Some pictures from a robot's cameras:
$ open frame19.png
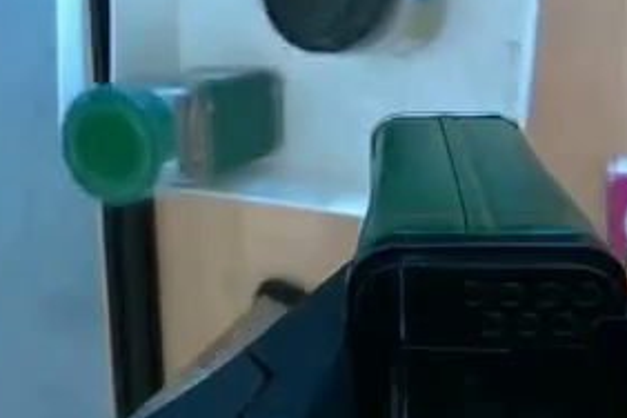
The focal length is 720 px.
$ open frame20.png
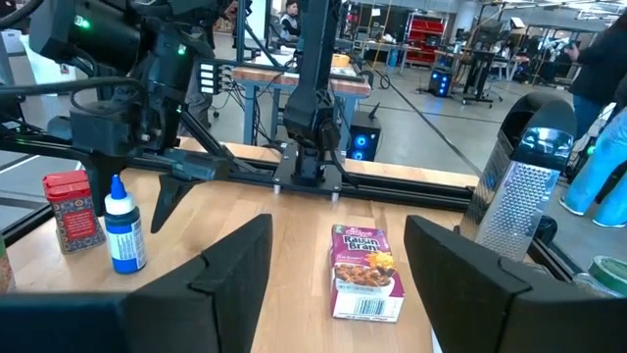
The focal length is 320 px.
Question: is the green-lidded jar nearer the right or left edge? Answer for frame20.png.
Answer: right

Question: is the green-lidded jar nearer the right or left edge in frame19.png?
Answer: left

